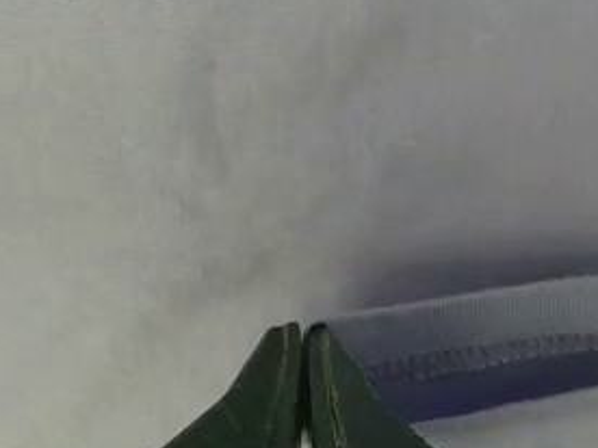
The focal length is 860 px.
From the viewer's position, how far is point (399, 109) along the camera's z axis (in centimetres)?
14.8

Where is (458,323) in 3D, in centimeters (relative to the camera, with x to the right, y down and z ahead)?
(3.0, 1.9, 16.1)

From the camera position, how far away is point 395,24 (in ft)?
0.465

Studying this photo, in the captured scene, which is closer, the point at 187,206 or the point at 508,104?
the point at 508,104

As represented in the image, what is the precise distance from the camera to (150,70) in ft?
0.512

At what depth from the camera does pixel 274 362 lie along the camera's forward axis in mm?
122

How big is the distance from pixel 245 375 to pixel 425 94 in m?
0.059

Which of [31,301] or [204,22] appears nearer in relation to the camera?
[204,22]

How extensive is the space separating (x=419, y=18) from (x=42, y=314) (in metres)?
0.105

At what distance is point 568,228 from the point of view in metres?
0.150

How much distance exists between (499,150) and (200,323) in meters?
0.072

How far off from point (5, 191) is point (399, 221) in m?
0.081

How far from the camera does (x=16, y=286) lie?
187mm

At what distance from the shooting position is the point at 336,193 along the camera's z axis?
158 millimetres

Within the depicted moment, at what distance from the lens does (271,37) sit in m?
0.148

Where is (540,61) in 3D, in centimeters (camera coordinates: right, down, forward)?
(3.9, -2.6, 13.8)

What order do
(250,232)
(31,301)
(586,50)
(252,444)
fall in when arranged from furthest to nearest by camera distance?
(31,301), (250,232), (586,50), (252,444)

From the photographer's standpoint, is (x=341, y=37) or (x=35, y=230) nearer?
(x=341, y=37)

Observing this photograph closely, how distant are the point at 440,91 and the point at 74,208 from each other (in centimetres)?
7.8

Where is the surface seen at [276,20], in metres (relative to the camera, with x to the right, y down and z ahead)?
(-0.004, -0.035, 0.146)

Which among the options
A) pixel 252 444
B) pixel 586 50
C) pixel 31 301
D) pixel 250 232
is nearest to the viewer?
pixel 252 444

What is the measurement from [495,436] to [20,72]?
118 mm

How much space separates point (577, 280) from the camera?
152 millimetres
